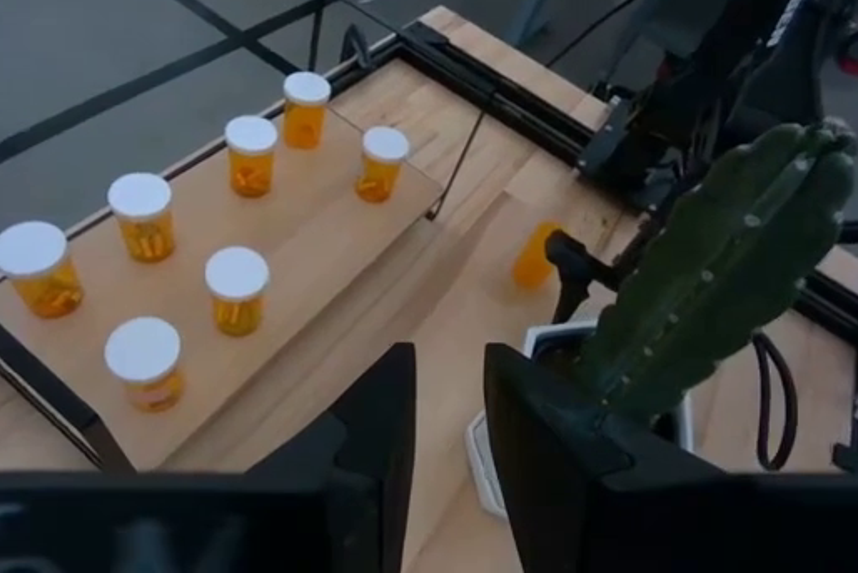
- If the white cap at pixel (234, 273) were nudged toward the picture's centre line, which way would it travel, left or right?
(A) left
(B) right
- (B) right
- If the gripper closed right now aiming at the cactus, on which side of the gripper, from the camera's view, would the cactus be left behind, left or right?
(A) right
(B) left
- (A) right
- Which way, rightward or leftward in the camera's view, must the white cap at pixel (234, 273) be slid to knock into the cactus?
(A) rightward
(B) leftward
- (A) rightward
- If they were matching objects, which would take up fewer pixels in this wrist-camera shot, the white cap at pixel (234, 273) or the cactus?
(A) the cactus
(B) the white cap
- (B) the white cap
